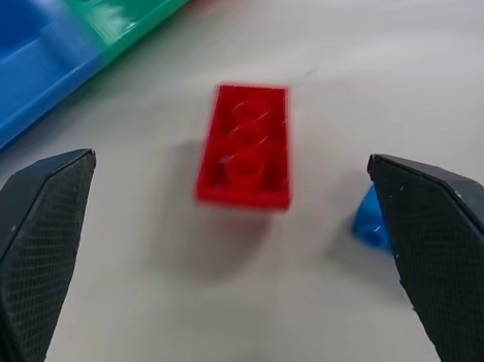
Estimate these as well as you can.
Can I get the width of the red block located at (x=247, y=146)? Give it in millimetres. Format: JSON
Answer:
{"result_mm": 30}
Please give distance of the red block located at (x=247, y=146) from the blue block located at (x=369, y=217). Give it in millimetres. Format: JSON
Answer:
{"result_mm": 49}
